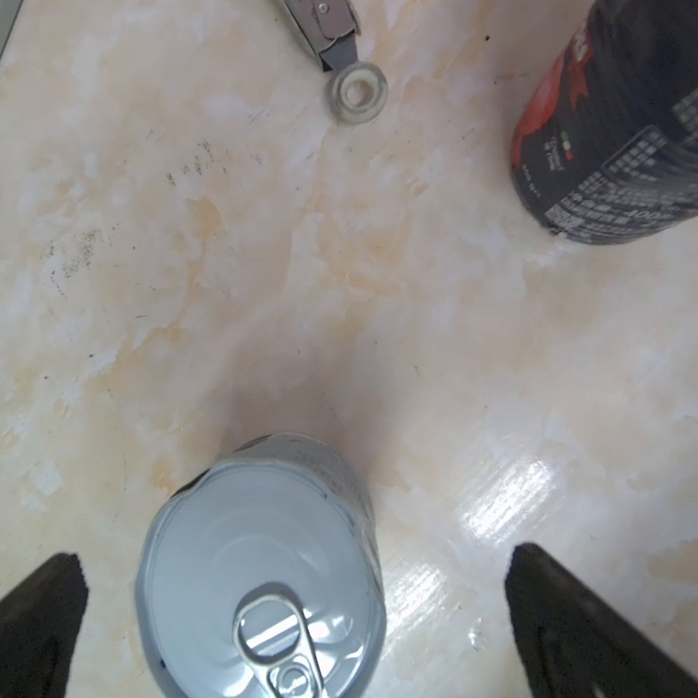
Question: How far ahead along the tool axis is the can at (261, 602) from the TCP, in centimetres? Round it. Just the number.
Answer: 2

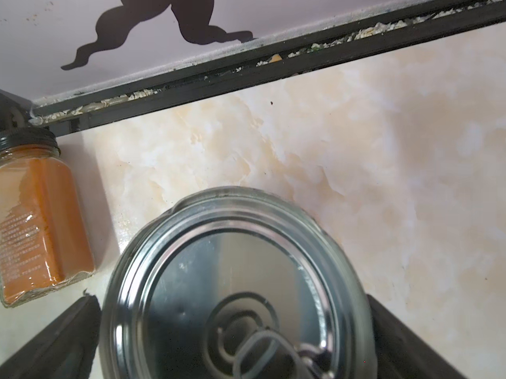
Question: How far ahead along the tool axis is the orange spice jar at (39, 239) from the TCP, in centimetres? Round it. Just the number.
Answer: 7

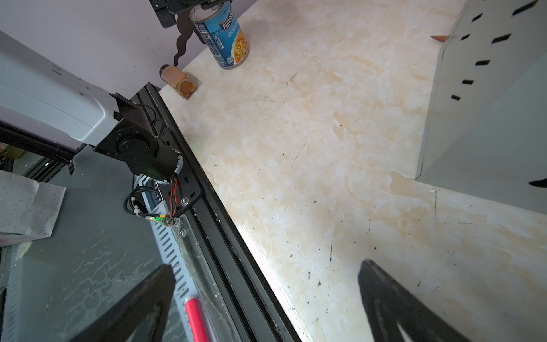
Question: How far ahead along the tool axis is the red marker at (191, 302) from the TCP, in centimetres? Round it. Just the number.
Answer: 10

